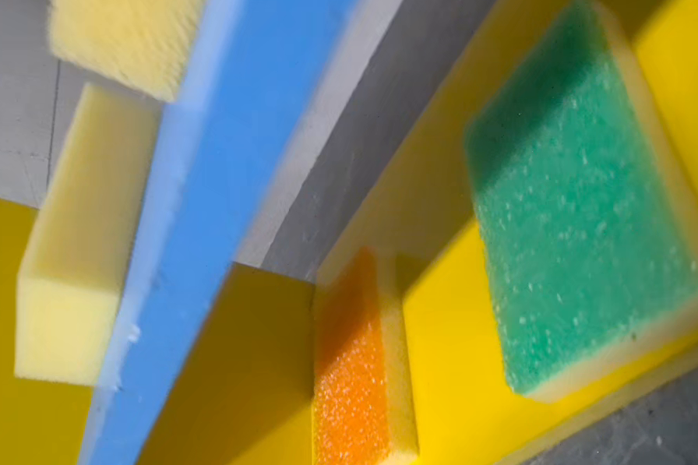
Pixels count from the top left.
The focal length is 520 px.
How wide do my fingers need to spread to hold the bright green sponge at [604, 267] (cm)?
Edge to edge, the bright green sponge at [604, 267] spans 6.8 cm.

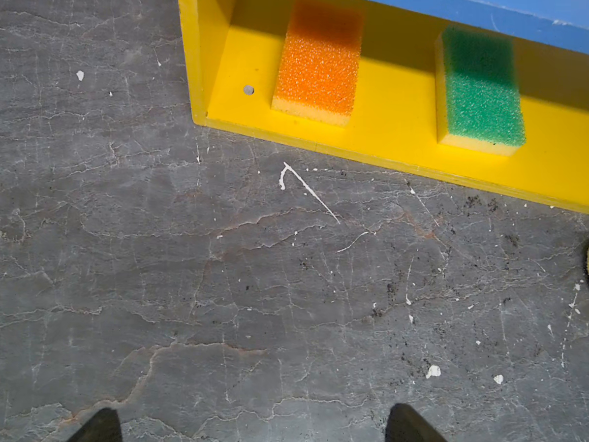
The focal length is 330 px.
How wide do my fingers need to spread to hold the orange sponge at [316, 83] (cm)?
Edge to edge, the orange sponge at [316, 83] spans 6.7 cm.

